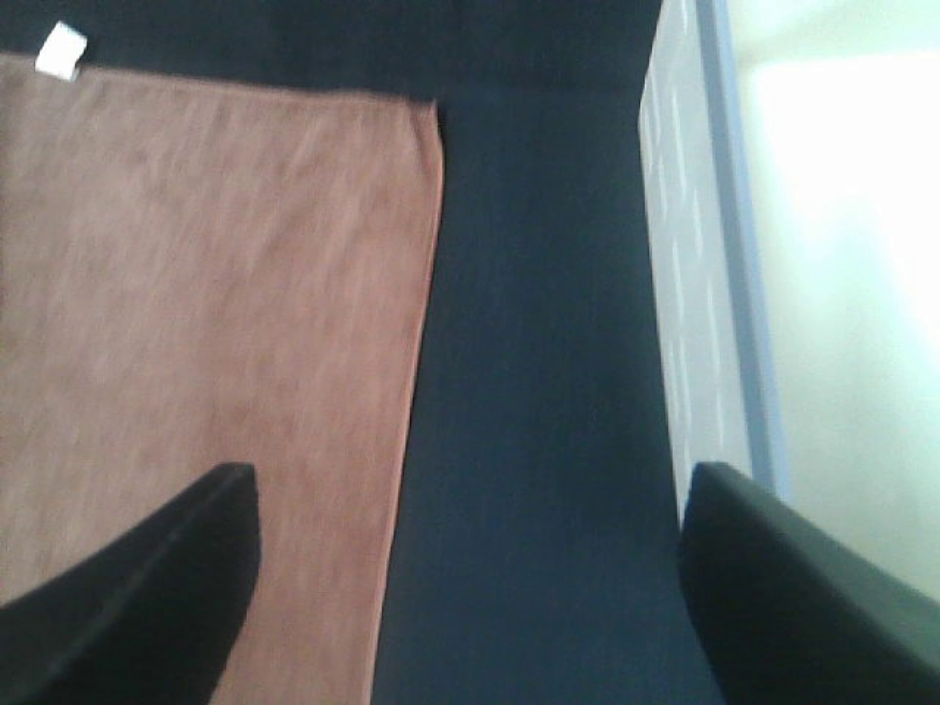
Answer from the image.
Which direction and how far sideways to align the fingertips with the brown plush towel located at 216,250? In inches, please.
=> That's 4.8 inches to the left.
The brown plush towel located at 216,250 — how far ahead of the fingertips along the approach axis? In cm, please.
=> Around 26.2 centimeters forward.
